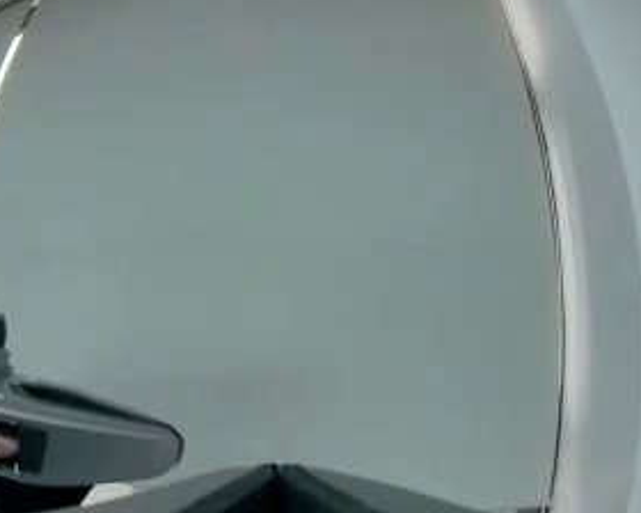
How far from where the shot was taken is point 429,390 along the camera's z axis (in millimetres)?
658

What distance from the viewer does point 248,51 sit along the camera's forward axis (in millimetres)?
844

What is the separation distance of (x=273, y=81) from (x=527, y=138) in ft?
2.105

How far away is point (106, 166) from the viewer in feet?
2.534

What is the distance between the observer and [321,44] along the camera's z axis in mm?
847

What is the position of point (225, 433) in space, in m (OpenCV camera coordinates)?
(-0.191, 0.362, 0.631)

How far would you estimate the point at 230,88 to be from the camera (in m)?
0.816

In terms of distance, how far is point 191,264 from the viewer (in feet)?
2.338

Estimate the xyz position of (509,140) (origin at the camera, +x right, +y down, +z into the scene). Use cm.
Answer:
(46.1, -28.6, 79.2)

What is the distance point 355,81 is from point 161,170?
20.37 inches

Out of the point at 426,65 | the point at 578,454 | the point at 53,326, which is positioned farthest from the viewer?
the point at 426,65

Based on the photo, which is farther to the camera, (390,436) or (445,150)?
(445,150)

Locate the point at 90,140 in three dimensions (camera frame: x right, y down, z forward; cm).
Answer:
(-60.3, -32.4, 79.2)

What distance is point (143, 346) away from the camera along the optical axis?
2.200ft

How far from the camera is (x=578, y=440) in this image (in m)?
0.595

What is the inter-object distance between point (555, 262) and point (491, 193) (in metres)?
0.215

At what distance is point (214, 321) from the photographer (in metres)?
0.685

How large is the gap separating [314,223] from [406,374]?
36.4 cm

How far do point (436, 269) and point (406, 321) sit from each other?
12.8 cm

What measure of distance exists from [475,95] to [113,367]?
3.551ft

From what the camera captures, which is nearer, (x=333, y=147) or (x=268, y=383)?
(x=268, y=383)

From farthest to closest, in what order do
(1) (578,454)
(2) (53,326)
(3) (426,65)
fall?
(3) (426,65) > (2) (53,326) > (1) (578,454)

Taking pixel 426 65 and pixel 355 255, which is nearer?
pixel 355 255
